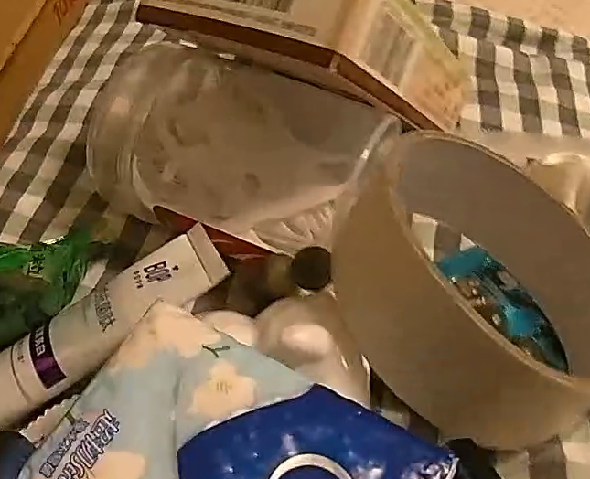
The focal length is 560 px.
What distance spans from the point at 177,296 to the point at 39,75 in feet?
0.544

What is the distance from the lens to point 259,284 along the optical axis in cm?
14.3

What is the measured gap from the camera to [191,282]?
0.138 m

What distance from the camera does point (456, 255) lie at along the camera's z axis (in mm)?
184

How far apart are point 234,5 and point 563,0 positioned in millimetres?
216

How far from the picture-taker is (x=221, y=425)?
0.308ft

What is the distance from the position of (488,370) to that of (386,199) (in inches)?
1.61

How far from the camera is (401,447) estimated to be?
0.094 m

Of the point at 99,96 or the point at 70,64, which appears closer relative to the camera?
the point at 99,96

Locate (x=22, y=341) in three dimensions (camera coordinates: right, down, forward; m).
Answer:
(-0.073, 0.027, 0.137)

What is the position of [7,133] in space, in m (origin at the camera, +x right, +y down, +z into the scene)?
(-0.121, -0.048, 0.216)

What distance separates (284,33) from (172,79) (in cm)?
5.3

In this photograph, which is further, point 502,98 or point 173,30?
point 502,98

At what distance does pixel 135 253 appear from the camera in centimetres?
18.5

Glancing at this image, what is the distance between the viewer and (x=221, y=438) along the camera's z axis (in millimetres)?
92

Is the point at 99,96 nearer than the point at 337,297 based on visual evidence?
No

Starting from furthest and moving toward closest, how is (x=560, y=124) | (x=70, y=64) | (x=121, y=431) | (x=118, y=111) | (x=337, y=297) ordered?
1. (x=70, y=64)
2. (x=560, y=124)
3. (x=118, y=111)
4. (x=337, y=297)
5. (x=121, y=431)

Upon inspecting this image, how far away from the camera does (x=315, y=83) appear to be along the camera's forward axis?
0.508 feet

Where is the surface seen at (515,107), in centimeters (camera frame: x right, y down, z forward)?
(9.4, -5.7, 22.2)

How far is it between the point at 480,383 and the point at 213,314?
0.067m

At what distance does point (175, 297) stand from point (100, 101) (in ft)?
0.244

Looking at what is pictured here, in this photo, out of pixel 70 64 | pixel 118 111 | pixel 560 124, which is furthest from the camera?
pixel 70 64

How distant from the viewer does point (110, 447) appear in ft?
0.301
